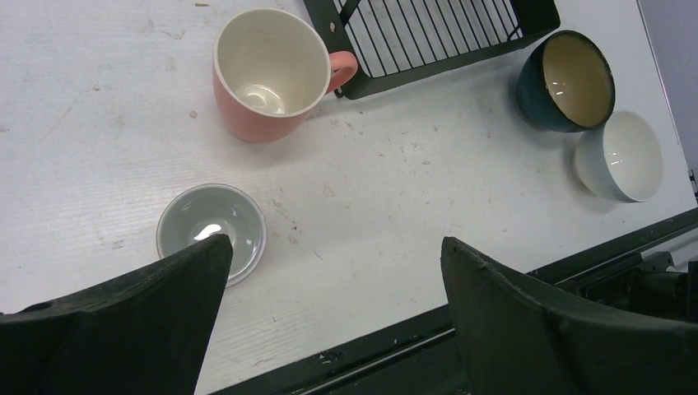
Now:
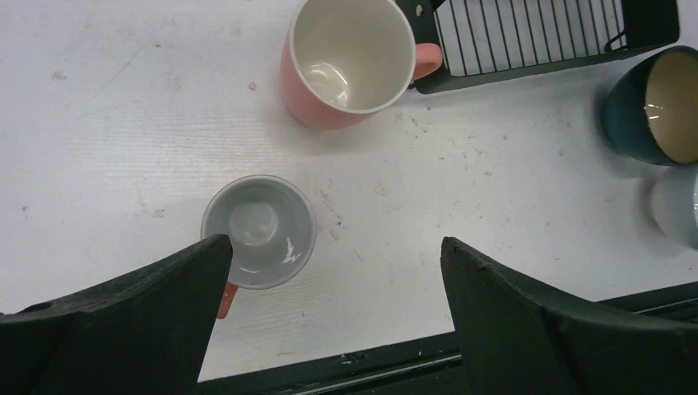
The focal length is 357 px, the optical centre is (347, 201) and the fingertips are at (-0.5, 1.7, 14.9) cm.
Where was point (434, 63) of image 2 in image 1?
[352, 68]
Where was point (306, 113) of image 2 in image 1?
[244, 128]
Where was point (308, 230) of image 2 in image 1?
[262, 236]
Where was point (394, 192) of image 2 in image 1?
[342, 192]
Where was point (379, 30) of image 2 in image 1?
[295, 44]
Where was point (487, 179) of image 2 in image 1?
[427, 168]
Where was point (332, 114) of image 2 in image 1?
[267, 123]
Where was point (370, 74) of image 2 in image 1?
[297, 84]
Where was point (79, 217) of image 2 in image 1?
[36, 260]
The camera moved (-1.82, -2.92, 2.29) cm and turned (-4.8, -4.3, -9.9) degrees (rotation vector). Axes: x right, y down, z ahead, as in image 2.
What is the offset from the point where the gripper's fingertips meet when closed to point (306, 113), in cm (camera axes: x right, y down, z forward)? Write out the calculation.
Same point in image 1: (244, 128)
Lens distortion: small
With the camera's turn undone = (244, 128) rotated by (4.8, 4.3, 9.9) degrees = (287, 83)
Parallax in y = 83 - 113 = -30 px
Pixels from centre = 83 - 201 = -118 px
Depth = (focal length × move down - pixels from centre × move ahead) / parallax = (357 × (-2.92) - (-118) × 2.29) / (-30) = (-1042.44 - (-270.22)) / (-30) = -772.22 / (-30) = 25.7 cm
Right of the camera = (x - centre x) × depth / focal length = (306 - 347) × 25.7 / 357 = -3.0 cm
Down from the camera = (y - centre y) × depth / focal length = (113 - 201) × 25.7 / 357 = -6.3 cm
From the fingertips = (right, down, depth) - fingertips = (-3.0, -6.3, 25.7) - (-0.5, 1.7, 14.9) = (-2.5, -8.0, 10.8) cm
Would closing now pinch that exact spot? no
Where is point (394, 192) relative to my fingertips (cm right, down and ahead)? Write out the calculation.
Same point in image 1: (342, 192)
Lens distortion: small
With the camera's turn undone = (342, 192) rotated by (4.8, 4.3, 9.9) degrees = (373, 164)
Parallax in y = 164 - 192 = -28 px
Pixels from centre = 164 - 201 = -37 px
Depth = (focal length × move down - pixels from centre × move ahead) / parallax = (357 × (-2.92) - (-37) × 2.29) / (-28) = (-1042.44 - (-84.73)) / (-28) = -957.71 / (-28) = 34.2 cm
Right of the camera = (x - centre x) × depth / focal length = (394 - 347) × 34.2 / 357 = 4.5 cm
Down from the camera = (y - centre y) × depth / focal length = (192 - 201) × 34.2 / 357 = -0.9 cm
From the fingertips = (right, down, depth) - fingertips = (4.5, -0.9, 34.2) - (-0.5, 1.7, 14.9) = (5.0, -2.6, 19.3) cm
Would closing now pinch that exact spot? no
